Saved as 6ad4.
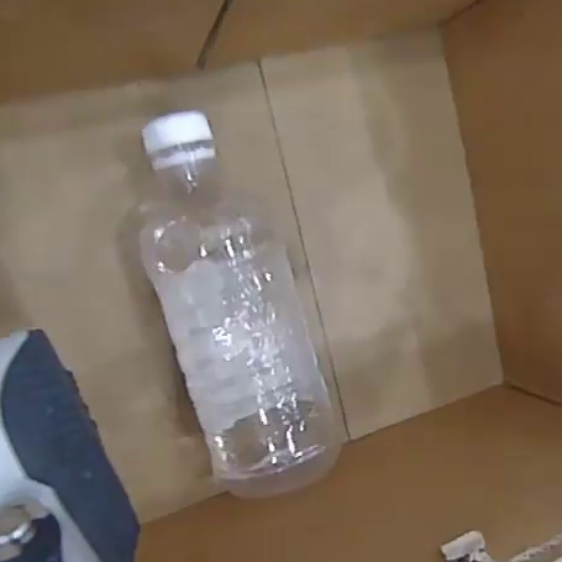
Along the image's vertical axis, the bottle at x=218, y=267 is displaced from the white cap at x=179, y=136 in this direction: down.
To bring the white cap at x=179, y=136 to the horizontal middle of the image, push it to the right.
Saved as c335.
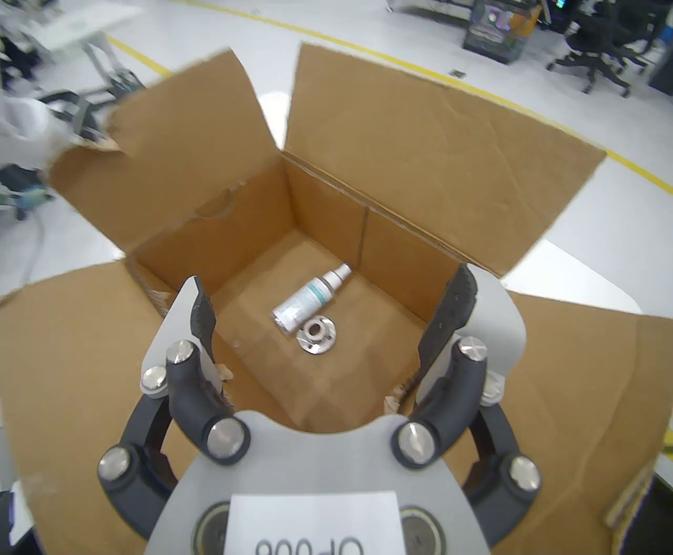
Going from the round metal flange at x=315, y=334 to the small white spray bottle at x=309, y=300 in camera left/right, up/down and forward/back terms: 0.8 centimetres left, 4.8 centimetres up and 0.1 centimetres back.
